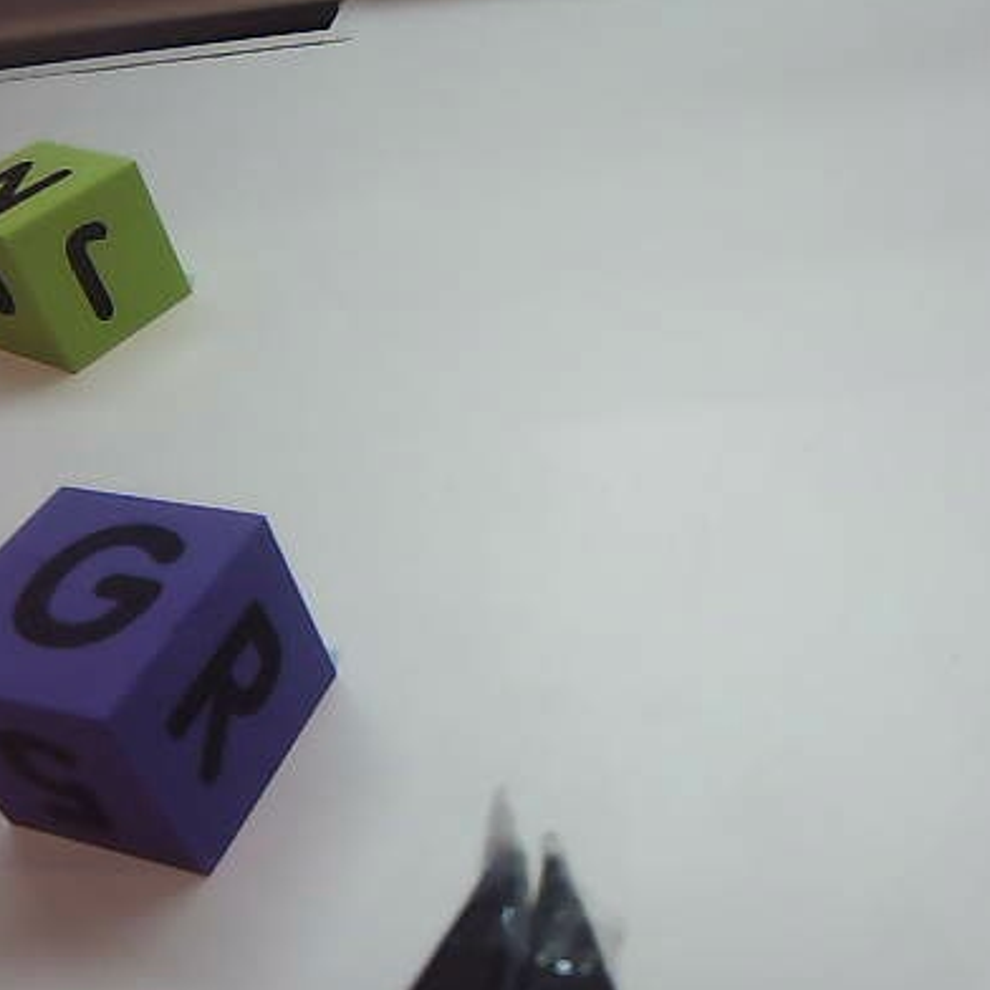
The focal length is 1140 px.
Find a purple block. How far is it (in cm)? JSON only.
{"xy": [125, 673], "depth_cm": 20.3}
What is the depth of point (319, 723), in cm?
25.2
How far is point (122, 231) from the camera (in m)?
0.375
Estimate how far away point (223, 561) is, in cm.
22.2
